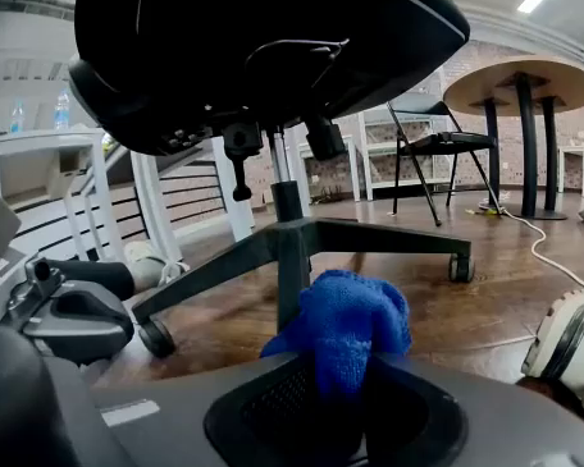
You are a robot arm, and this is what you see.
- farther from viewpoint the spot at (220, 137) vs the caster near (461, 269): the spot at (220, 137)
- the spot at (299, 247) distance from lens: 0.291 m
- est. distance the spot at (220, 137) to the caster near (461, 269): 0.836 m
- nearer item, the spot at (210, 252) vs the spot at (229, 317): the spot at (229, 317)
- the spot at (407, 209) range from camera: 1.195 m
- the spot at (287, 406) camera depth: 0.066 m
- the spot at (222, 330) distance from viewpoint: 0.355 m
